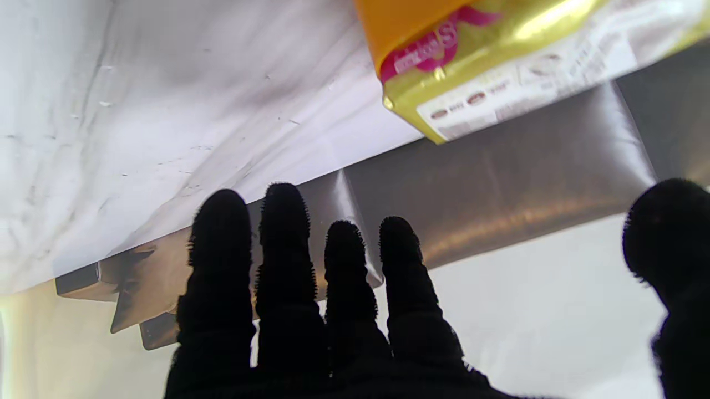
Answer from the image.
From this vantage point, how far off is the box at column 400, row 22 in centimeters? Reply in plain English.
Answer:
Maybe 11 centimetres.
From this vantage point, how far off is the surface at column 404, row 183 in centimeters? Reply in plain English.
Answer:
Maybe 44 centimetres.
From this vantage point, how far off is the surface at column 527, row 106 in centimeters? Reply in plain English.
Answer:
Maybe 15 centimetres.
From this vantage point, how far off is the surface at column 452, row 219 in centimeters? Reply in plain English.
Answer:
Maybe 42 centimetres.
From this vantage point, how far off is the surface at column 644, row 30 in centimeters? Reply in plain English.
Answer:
Maybe 12 centimetres.
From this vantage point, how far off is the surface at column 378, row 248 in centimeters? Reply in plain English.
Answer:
Maybe 43 centimetres.
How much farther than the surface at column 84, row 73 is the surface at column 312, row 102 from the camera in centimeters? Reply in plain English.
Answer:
10 centimetres behind.
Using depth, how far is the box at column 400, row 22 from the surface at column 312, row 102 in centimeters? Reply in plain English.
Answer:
Around 14 centimetres, point to point.
